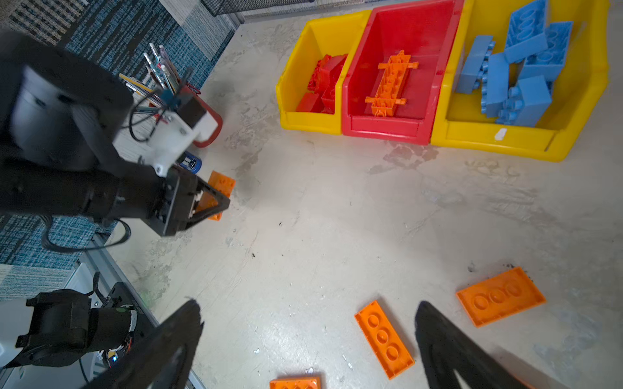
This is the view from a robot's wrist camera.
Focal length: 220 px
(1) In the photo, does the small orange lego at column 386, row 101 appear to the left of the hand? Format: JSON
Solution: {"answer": false}
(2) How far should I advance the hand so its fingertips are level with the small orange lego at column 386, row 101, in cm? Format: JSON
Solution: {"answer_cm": 29.8}
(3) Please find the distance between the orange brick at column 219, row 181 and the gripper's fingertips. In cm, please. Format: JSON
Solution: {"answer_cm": 27.5}
